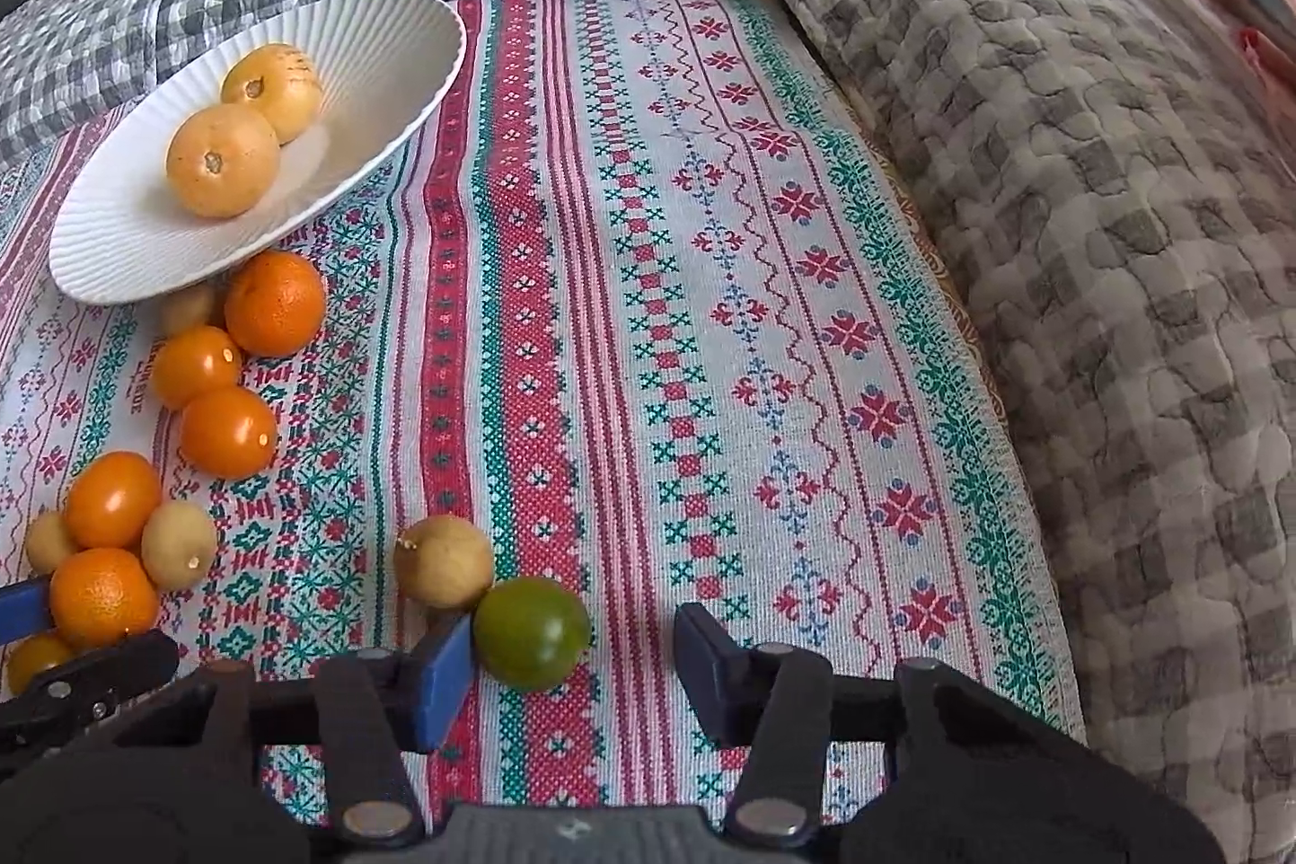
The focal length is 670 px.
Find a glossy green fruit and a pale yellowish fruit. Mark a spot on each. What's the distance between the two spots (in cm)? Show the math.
Glossy green fruit: pixel (530, 627), depth ≈ 15.2 cm
Pale yellowish fruit: pixel (445, 554), depth ≈ 16.1 cm
Offset in the image plane ≈ 2.7 cm
Depth offset = 16.1 - 15.2 = 0.9 cm
Distance = √(offset in the image plane² + depth offset²) = √(2.7² + 0.9²) = 2.8 cm
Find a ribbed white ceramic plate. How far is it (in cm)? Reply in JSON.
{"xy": [385, 55], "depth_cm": 26.3}
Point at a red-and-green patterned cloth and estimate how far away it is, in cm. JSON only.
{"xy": [639, 319], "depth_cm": 20.6}
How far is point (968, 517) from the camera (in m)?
0.161
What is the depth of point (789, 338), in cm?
19.4
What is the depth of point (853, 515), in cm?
16.9
